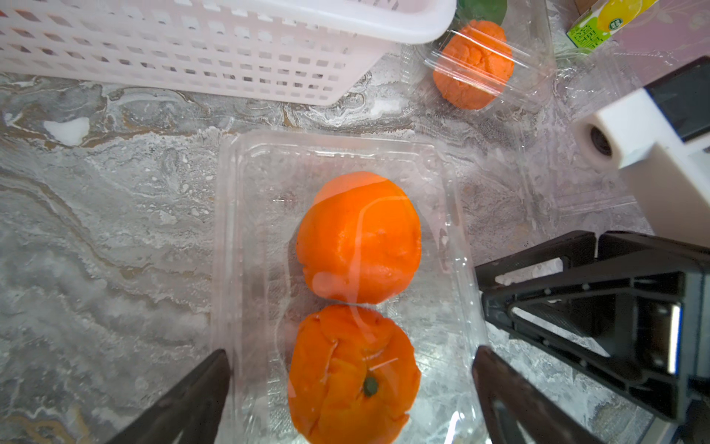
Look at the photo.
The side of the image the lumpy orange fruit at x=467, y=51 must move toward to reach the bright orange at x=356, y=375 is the left.
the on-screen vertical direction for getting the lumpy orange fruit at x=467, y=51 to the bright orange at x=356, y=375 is down
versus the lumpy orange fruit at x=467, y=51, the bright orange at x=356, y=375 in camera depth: closer
